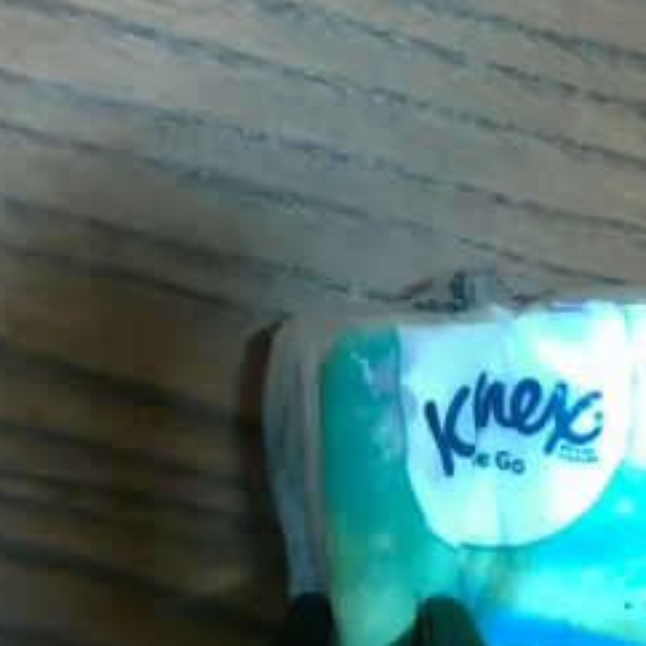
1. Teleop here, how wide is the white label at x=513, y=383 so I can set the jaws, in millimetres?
23 millimetres
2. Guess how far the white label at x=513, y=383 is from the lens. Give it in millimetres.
84 millimetres
